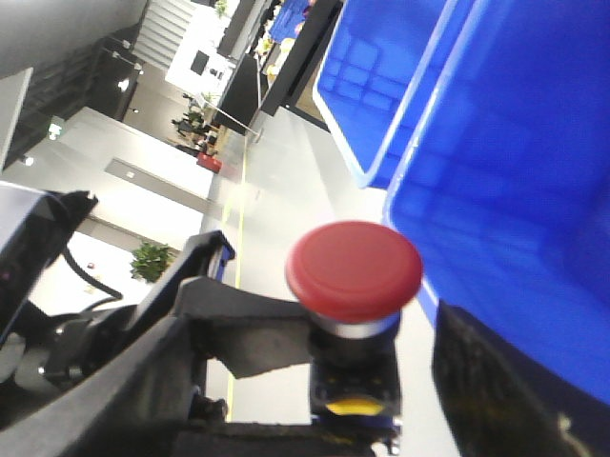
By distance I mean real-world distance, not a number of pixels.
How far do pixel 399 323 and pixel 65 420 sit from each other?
0.092 meters

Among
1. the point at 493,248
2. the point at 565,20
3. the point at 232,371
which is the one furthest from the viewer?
the point at 493,248

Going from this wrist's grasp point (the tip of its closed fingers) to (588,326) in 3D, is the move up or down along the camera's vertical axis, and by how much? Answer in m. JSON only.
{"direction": "down", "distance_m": 0.038}

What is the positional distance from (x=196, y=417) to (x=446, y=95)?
0.866 ft

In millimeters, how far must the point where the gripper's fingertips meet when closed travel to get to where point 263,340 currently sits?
73

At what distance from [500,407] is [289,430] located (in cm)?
8.1

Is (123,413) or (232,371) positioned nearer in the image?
(123,413)

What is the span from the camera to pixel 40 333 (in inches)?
7.48

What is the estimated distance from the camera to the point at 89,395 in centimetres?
8.0

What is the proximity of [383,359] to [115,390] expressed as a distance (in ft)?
0.275

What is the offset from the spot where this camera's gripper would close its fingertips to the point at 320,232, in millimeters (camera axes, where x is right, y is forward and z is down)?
(3, 25, -27)

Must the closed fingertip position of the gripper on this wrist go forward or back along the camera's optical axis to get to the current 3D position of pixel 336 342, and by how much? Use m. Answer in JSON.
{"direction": "forward", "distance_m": 0.018}

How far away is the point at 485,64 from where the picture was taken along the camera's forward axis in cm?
32.4

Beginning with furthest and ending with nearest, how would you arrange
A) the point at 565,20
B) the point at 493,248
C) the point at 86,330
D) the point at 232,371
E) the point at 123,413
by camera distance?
1. the point at 493,248
2. the point at 565,20
3. the point at 232,371
4. the point at 86,330
5. the point at 123,413

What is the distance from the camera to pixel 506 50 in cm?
32.2

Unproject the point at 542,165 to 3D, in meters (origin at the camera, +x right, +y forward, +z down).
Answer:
(0.183, 0.360, -0.040)

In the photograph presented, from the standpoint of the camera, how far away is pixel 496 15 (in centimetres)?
31.1

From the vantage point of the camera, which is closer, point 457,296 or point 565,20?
point 457,296

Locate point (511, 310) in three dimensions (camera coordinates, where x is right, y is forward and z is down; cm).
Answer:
(12.6, 28.4, 5.6)

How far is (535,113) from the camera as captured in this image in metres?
0.342

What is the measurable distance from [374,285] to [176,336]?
0.051 meters

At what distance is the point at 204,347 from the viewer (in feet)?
0.618

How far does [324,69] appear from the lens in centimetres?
78.7

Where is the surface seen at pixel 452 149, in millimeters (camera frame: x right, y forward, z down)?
(111, 348, -51)

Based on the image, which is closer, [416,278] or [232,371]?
[416,278]

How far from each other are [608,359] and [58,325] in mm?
291

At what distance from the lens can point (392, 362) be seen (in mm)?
145
